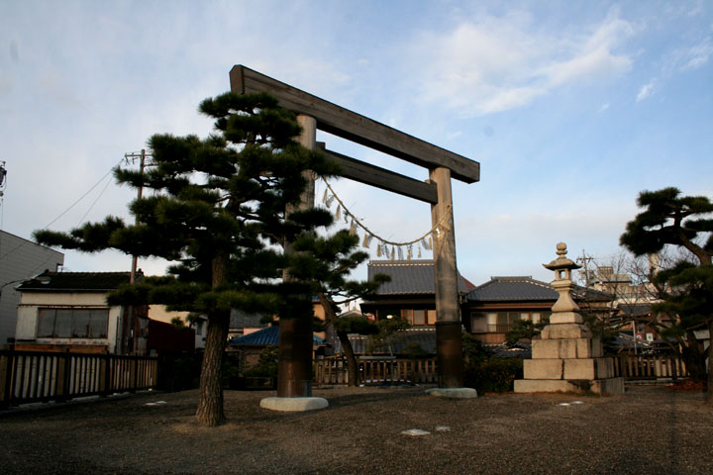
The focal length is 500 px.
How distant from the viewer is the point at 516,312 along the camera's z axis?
24.7m

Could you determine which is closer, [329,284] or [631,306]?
[329,284]

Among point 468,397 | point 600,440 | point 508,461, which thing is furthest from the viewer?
point 468,397

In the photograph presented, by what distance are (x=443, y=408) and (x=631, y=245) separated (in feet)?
17.8

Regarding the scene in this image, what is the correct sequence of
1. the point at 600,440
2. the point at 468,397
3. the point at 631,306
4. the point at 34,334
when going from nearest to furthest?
the point at 600,440 → the point at 468,397 → the point at 34,334 → the point at 631,306

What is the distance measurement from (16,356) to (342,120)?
20.2 feet

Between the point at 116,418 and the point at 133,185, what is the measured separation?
2.93 m

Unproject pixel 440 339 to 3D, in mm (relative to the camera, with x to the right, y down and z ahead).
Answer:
(1642, 2011, 9906)

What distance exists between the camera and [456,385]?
9.62m

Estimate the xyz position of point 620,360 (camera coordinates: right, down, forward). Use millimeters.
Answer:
(7501, 3504, 14352)

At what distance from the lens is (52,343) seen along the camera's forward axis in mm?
19953

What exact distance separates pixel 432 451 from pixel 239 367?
1267 cm

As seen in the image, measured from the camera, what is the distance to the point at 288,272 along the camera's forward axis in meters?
6.27

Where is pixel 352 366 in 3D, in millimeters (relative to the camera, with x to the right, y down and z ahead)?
(-115, 3345, 13070)

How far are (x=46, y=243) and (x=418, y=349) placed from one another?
15.1m

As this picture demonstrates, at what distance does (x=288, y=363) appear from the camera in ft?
23.1

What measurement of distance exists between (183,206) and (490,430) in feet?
13.5

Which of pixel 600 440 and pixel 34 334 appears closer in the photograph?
pixel 600 440

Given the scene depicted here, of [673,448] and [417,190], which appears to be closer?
[673,448]

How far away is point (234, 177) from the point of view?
5738 millimetres

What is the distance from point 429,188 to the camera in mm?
10578

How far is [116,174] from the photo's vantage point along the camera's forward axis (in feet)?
20.0

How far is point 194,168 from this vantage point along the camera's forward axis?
19.7ft
